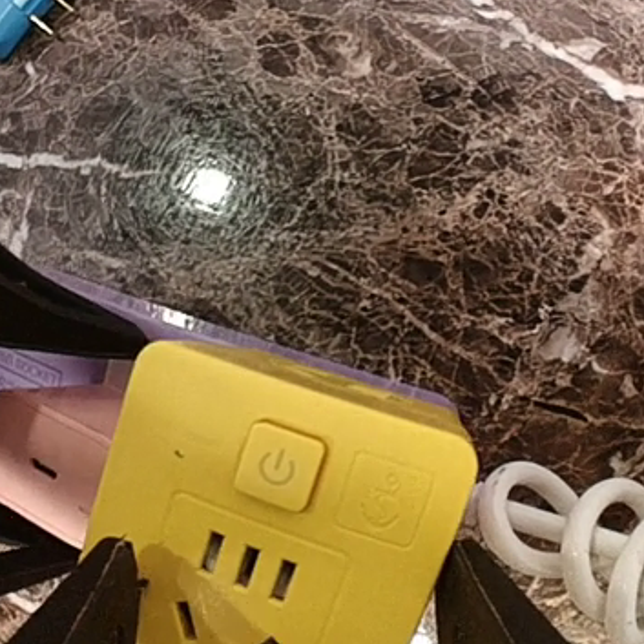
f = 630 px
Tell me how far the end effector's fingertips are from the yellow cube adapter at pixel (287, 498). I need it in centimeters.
1.5 cm.
